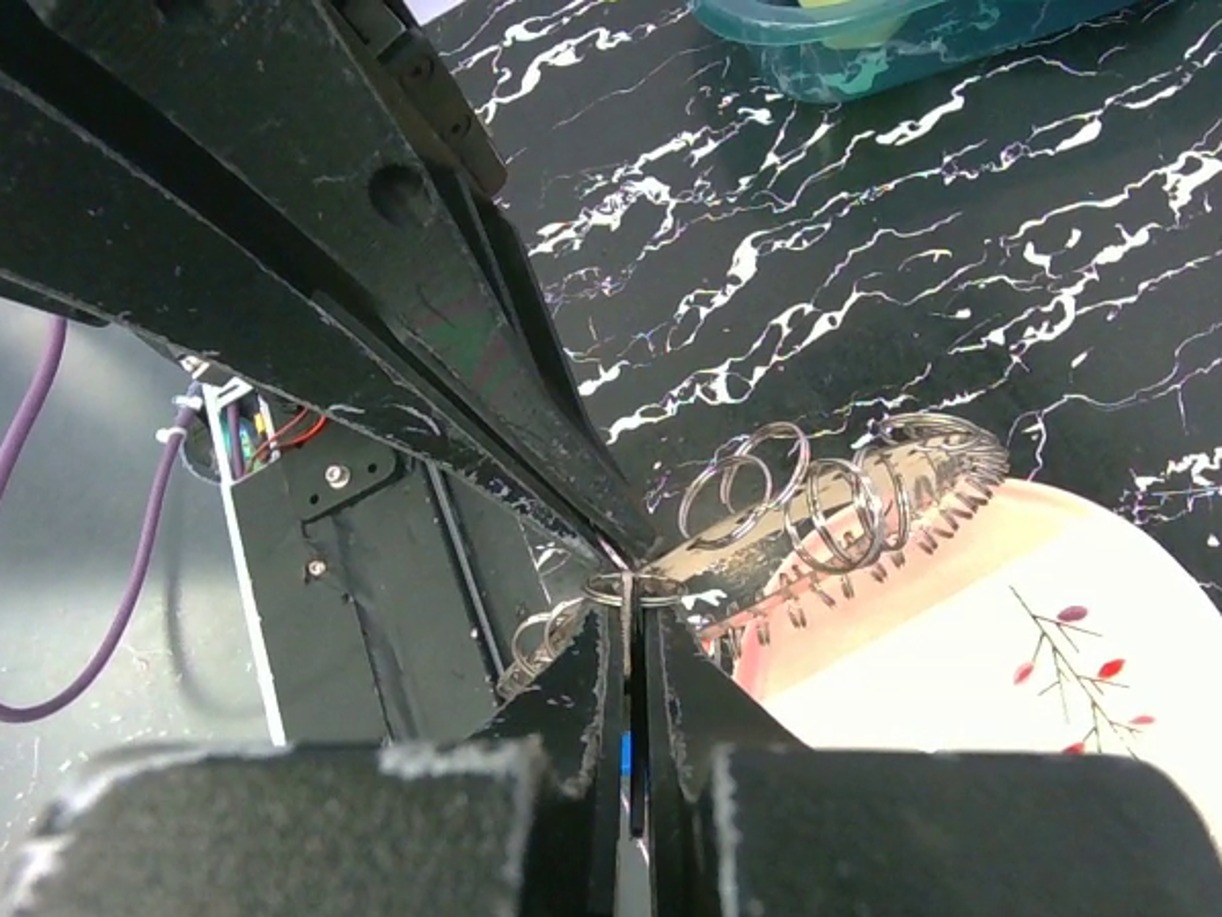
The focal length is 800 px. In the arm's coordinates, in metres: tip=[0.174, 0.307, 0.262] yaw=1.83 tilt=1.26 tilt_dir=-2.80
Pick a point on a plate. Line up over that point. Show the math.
Plate: at (1049, 633)
Where the gripper would land: (776, 731)
Error right in the picture ~ 0.121 m
Error up in the picture ~ 0.035 m
Picture right, in the arm's axes = (cos(yaw), sin(yaw)) = (cos(1.83), sin(1.83)) = (-0.256, 0.967)
Picture up, in the arm's axes = (-sin(yaw), cos(yaw)) = (-0.967, -0.256)
Move = error right * picture right + error up * picture up = 0.121 * (-0.256, 0.967) + 0.035 * (-0.967, -0.256) = (-0.065, 0.108) m
Target = tip + move = (0.174, 0.307) + (-0.065, 0.108) = (0.109, 0.415) m
Length of the move = sqrt((-0.065)**2 + 0.108**2) = 0.126 m
Lined up before the move (within 0.02 m)? 0.126 >= 0.02, so no
